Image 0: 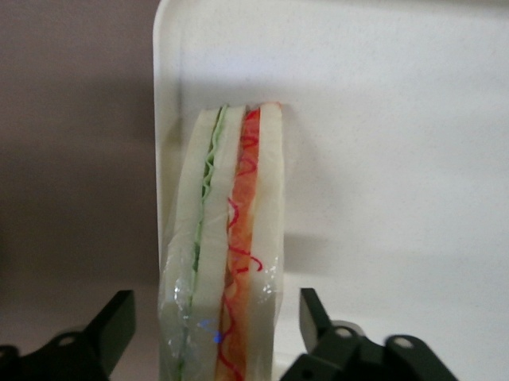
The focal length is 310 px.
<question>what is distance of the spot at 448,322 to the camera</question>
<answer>Estimated at 8.3 inches.</answer>
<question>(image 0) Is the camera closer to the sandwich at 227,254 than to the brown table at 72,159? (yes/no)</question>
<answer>Yes</answer>
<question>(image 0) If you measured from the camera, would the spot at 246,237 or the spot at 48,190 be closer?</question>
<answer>It looks like the spot at 246,237 is nearer.</answer>
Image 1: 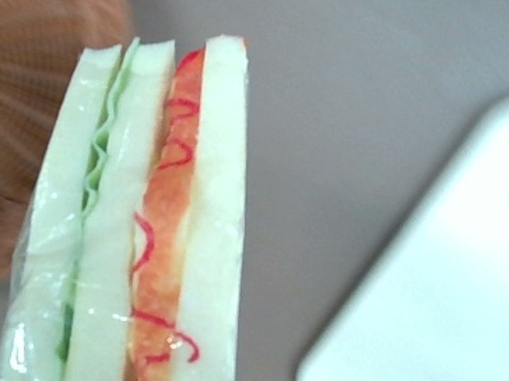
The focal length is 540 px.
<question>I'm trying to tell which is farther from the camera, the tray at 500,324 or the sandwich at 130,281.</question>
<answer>The tray, it's more distant.</answer>
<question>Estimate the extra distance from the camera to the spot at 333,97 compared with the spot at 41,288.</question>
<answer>About 9.7 inches.</answer>
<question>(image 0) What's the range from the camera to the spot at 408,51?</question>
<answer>Roughly 6.0 inches from the viewpoint.</answer>
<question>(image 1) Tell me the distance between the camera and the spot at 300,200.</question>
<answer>I'd say 14.7 inches.</answer>
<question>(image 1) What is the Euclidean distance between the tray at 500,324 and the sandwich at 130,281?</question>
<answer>Somewhere around 13.5 inches.</answer>
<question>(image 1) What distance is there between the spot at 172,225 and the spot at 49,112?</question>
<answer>Somewhere around 10.4 inches.</answer>
